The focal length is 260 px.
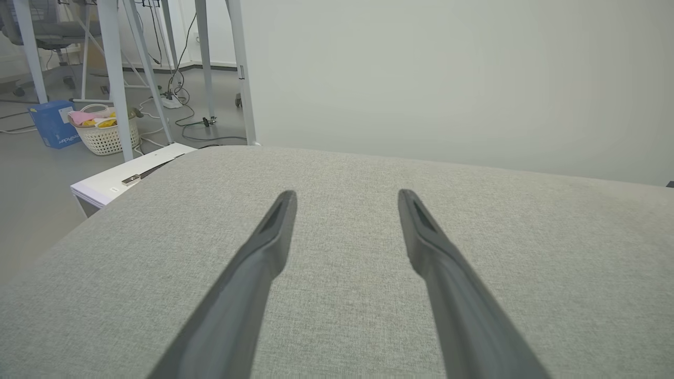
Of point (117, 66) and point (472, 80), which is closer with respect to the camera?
point (472, 80)

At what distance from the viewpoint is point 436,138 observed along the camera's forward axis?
0.662m

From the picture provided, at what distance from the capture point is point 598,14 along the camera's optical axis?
471mm

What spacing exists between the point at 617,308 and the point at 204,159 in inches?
21.86

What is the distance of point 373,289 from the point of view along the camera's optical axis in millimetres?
229

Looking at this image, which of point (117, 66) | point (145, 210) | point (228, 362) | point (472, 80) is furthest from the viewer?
point (117, 66)

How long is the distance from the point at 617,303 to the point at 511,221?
119mm

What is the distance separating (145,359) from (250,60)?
0.644 m

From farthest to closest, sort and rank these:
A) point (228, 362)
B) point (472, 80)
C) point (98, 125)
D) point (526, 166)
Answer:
1. point (98, 125)
2. point (526, 166)
3. point (472, 80)
4. point (228, 362)

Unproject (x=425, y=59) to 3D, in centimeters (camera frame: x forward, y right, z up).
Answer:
(57.0, 19.7, 27.2)

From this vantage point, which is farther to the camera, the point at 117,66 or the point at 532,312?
the point at 117,66

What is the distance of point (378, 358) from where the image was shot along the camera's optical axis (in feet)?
0.609

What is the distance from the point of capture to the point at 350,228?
291 mm

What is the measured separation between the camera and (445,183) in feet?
1.266

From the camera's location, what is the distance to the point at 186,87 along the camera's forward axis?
2.181m

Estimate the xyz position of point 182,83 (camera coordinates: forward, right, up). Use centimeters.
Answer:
(219.1, -133.6, 84.3)

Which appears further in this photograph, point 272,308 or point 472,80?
point 472,80

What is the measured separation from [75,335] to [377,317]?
24.1 centimetres

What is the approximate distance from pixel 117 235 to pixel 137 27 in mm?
1187

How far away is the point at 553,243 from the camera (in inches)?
11.08

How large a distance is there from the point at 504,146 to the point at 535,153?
8.1 cm

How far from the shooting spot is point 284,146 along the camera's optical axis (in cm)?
76.0

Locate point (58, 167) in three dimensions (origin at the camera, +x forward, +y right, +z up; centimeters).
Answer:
(116.8, -134.1, 6.4)
